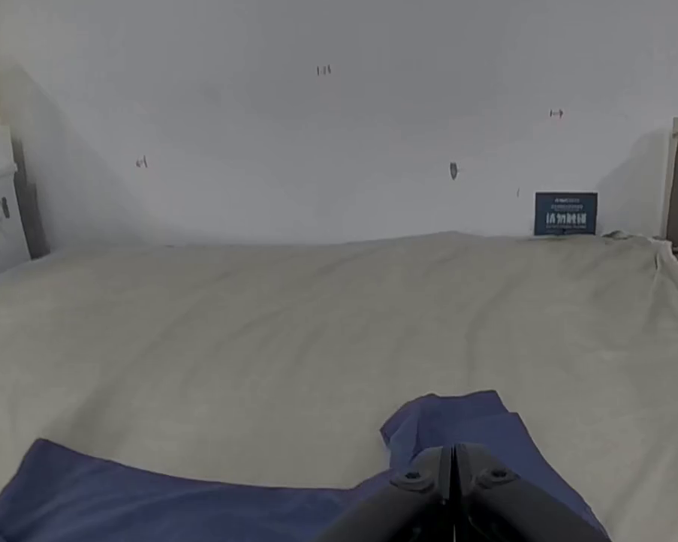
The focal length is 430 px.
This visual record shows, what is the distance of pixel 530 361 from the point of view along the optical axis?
517 millimetres

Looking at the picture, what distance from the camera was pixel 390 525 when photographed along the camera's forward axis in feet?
0.229

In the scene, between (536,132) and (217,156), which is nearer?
(536,132)

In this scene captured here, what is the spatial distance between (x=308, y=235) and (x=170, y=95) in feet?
1.994

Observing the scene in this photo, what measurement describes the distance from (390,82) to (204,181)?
24.30 inches

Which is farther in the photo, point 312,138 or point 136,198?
point 136,198

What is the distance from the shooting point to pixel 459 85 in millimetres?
982

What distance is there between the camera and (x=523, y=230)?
3.504 feet

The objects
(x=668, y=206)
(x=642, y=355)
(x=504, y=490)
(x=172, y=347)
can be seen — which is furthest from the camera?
(x=668, y=206)

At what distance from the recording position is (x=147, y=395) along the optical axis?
22.22 inches

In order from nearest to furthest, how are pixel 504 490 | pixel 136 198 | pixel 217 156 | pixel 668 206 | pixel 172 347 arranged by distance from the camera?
pixel 504 490
pixel 172 347
pixel 668 206
pixel 217 156
pixel 136 198

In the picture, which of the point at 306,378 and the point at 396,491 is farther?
the point at 306,378

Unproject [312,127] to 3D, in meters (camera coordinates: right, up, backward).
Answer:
(-0.083, 0.380, -1.121)

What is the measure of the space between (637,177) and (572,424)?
87.3 centimetres

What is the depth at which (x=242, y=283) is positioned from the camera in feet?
2.981

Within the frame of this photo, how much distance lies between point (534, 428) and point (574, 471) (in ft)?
0.241

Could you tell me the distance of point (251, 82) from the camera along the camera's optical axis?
111.9 cm

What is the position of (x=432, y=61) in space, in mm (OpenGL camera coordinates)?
(213, 530, -978)

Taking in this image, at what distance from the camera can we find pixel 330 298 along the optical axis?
79.1cm

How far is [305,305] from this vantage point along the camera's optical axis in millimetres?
777

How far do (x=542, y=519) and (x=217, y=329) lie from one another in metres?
0.712

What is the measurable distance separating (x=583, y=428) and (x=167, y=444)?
47.8 centimetres

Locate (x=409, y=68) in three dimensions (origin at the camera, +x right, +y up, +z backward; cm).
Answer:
(15.7, 51.4, -100.0)
